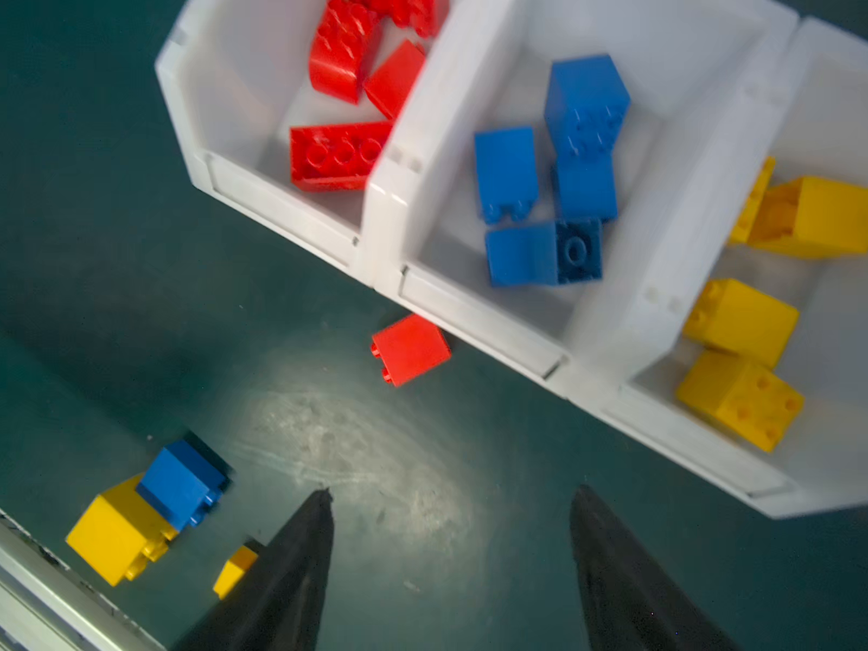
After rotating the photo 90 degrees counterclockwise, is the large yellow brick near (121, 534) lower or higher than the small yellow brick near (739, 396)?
lower
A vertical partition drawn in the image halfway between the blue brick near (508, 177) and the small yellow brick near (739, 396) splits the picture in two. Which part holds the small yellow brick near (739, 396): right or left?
right
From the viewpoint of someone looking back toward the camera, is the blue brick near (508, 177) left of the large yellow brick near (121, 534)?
yes
